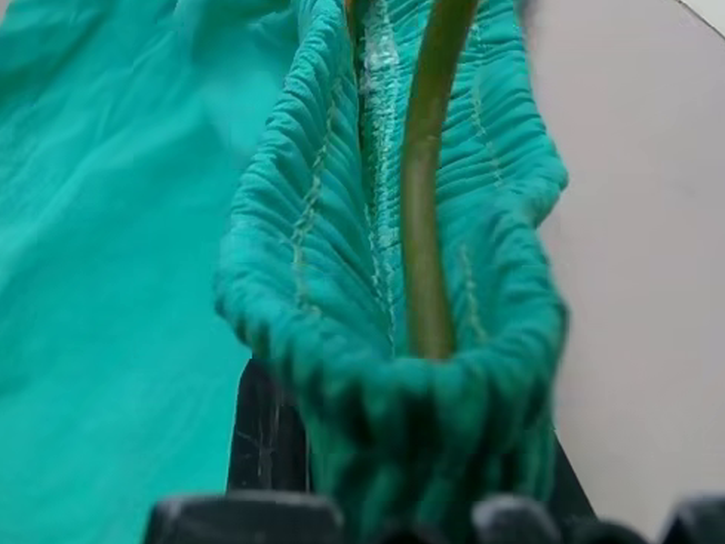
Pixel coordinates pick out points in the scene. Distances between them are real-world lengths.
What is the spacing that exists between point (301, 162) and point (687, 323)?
8.04 inches

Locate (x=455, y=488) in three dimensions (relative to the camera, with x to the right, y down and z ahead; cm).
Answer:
(1.1, 2.6, 7.2)

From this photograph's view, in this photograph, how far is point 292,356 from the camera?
7.0 cm

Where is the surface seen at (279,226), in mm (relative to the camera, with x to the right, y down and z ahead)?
(-10, -6, 73)

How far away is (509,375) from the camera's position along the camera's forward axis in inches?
2.83

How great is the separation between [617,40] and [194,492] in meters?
0.27

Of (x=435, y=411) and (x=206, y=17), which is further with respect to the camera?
(x=206, y=17)

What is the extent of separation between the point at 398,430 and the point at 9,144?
242mm

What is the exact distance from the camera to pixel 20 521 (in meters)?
0.17

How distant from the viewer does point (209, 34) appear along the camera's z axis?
22.0 centimetres

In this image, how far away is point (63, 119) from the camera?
0.23m

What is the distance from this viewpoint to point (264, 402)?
0.07 m

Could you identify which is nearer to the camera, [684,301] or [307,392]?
[307,392]

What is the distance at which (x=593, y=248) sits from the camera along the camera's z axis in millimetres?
240

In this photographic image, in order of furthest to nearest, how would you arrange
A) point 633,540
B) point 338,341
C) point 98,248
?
point 98,248 → point 338,341 → point 633,540

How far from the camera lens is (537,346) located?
76mm

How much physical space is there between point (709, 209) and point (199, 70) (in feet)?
0.70
